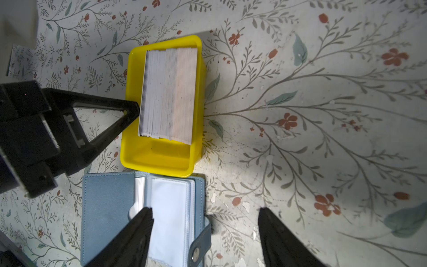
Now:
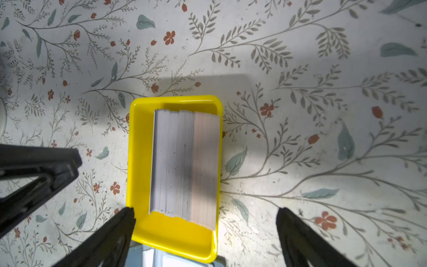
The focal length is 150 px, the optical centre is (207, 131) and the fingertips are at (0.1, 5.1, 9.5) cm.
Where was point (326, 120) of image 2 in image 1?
[282, 35]
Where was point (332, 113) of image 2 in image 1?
[287, 28]
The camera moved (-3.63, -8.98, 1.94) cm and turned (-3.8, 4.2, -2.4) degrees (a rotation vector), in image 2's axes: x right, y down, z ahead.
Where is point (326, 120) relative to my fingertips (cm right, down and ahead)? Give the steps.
Same point in image 1: (282, 35)
Lens distortion: small
Corrected for the turn = (282, 35) rotated by (3.8, -4.2, 2.4) degrees = (276, 27)
Shift in y = 27 − 120 = -93 px
Pixels from centre = 27 − 131 = -104 px
Depth = (focal length × move down − pixels from centre × move ahead) ÷ shift = (150 × (-8.98) − (-104) × 1.94) ÷ (-93) = (-1347 − (-201.76)) ÷ (-93) = -1145.24 ÷ (-93) = 12.3 cm
Right of the camera = (x − centre x) × depth ÷ focal length = (326 − 207) × 12.3 ÷ 150 = 9.8 cm
Down from the camera = (y − centre y) × depth ÷ focal length = (120 − 131) × 12.3 ÷ 150 = -0.9 cm
From the fingertips = (right, down, depth) − fingertips = (9.8, -0.9, 12.3) − (0.1, 5.1, 9.5) = (9.7, -6.0, 2.8) cm
Between the fingers? no
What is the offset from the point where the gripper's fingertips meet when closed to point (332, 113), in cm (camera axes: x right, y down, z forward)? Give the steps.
Same point in image 1: (287, 28)
Lens distortion: small
Corrected for the turn = (287, 28) rotated by (3.8, -4.2, 2.4) degrees = (281, 20)
Shift in y = 20 − 113 = -93 px
Pixels from centre = 20 − 131 = -111 px
Depth = (focal length × move down − pixels from centre × move ahead) ÷ shift = (150 × (-8.98) − (-111) × 1.94) ÷ (-93) = (-1347 − (-215.34)) ÷ (-93) = -1131.66 ÷ (-93) = 12.2 cm
Right of the camera ≈ 10.3 cm
Down from the camera ≈ -1.3 cm
From the fingertips = (right, down, depth) − fingertips = (10.3, -1.3, 12.2) − (0.1, 5.1, 9.5) = (10.2, -6.4, 2.7) cm
Between the fingers? no
